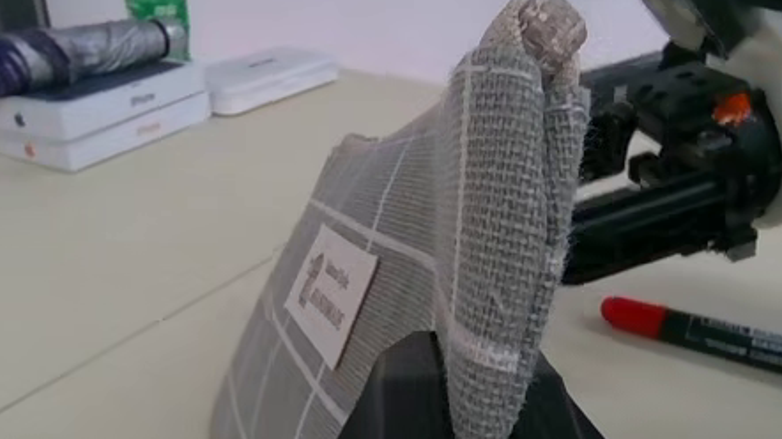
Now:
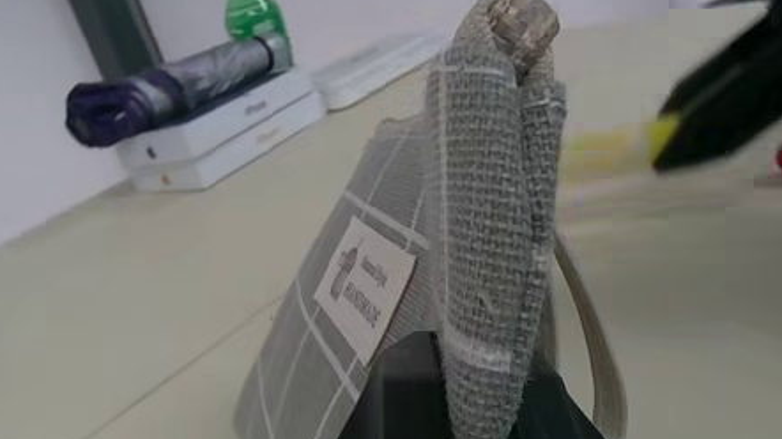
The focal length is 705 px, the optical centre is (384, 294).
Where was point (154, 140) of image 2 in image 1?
[26, 108]
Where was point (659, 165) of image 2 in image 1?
hidden
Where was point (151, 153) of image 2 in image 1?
[19, 120]
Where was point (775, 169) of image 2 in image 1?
[600, 316]
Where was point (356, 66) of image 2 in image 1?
[252, 73]
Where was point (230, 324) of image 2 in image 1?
[81, 355]
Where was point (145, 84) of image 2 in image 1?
[27, 46]
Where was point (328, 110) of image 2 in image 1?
[213, 114]
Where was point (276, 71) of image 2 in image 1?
[170, 61]
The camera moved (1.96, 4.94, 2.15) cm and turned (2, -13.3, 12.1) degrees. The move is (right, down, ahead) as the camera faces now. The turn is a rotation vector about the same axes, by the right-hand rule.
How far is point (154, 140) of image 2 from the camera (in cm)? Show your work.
Same point in image 1: (26, 108)
Lens distortion: small
Corrected for the turn = (26, 108) rotated by (-2, 13.3, -12.1) degrees = (189, 204)
Parallax in y = 204 - 140 = 64 px
Pixels from centre = 204 - 294 = -90 px
Depth = (focal length * move down - pixels from centre * move ahead) / parallax = (705 * 4.94 - (-90) * 2.15) / 64 = (3482.7 - (-193.5)) / 64 = 3676.2 / 64 = 57.4 cm
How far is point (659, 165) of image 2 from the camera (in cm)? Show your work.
Same point in image 1: hidden, so can't triangulate
Estimated depth ≈ 28.9 cm
